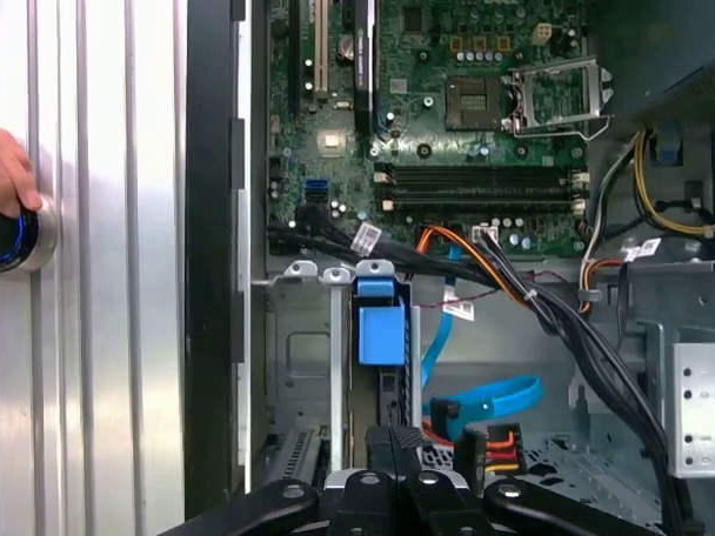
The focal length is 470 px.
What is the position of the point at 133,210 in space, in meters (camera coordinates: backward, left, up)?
(-0.377, 0.181, 0.046)

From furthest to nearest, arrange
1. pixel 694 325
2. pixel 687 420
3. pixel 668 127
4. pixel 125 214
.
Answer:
pixel 125 214
pixel 668 127
pixel 694 325
pixel 687 420

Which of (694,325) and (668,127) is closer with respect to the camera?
(694,325)

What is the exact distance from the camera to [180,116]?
0.380 meters

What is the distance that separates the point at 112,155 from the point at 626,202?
0.415m

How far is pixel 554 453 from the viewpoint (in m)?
0.348

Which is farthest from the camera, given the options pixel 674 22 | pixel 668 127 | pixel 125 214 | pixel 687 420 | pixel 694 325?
pixel 125 214

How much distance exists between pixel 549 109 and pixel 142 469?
1.408 feet

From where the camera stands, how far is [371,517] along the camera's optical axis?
94 millimetres

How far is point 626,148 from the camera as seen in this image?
36.3 centimetres

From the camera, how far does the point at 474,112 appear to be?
357mm

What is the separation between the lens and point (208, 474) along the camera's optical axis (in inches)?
7.73

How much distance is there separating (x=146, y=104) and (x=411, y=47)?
0.716 ft

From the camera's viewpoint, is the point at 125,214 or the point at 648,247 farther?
the point at 125,214

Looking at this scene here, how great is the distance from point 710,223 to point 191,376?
0.393m

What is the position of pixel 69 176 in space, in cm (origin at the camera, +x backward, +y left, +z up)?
(-37.8, 23.4, 7.4)

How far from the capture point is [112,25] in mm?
382

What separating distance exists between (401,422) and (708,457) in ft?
0.456

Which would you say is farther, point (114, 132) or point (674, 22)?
point (114, 132)

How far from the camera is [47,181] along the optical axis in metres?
0.378

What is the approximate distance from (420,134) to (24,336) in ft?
1.165

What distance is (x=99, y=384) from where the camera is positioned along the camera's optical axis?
1.224ft

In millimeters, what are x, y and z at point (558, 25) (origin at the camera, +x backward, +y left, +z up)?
(-360, -157, 190)
